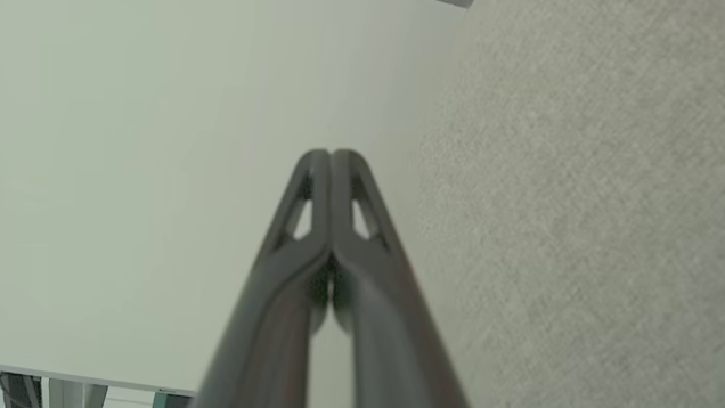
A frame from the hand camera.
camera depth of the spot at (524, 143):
0.258 m.
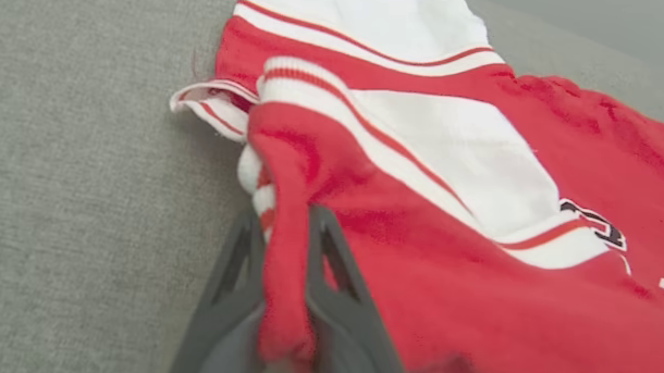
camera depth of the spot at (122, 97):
0.221 m.
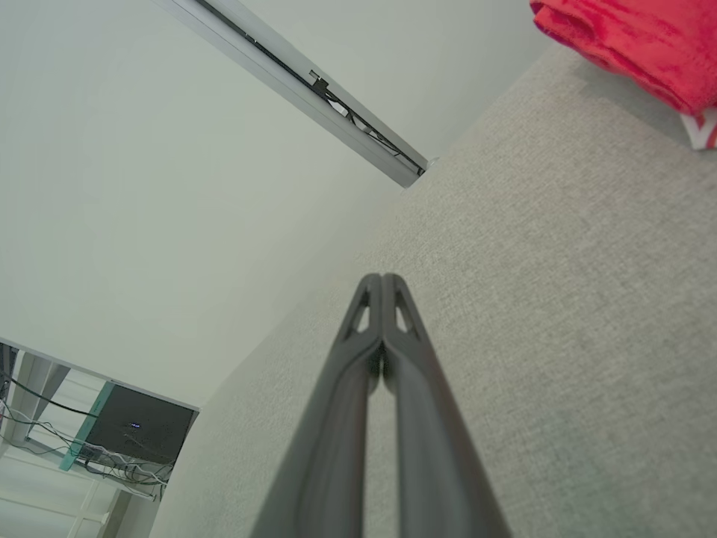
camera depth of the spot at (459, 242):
0.247 m.
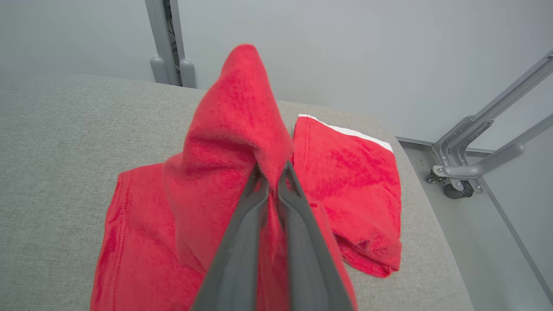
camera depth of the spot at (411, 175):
0.323 m.
